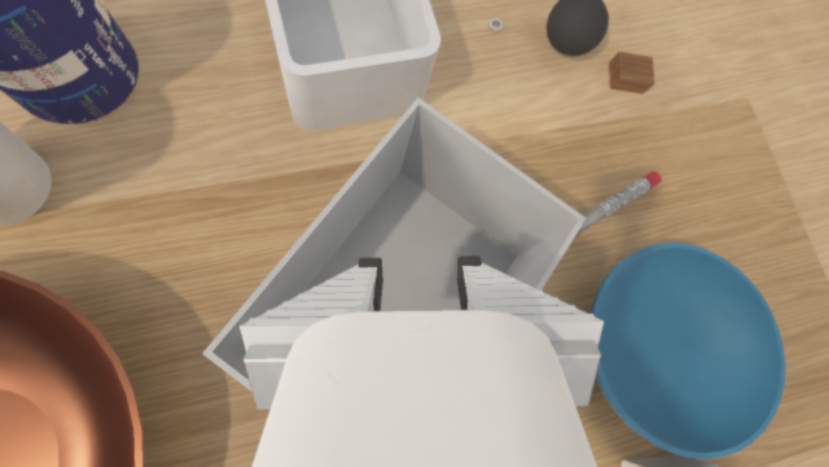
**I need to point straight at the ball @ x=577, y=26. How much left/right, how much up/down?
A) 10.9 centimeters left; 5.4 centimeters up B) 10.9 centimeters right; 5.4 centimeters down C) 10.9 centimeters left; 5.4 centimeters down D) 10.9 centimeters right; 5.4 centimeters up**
D

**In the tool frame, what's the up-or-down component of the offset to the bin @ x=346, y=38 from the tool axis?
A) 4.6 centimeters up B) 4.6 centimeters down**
A

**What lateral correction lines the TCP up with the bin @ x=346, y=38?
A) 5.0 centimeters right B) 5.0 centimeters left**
B

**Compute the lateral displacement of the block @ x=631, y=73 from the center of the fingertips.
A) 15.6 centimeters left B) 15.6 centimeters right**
B

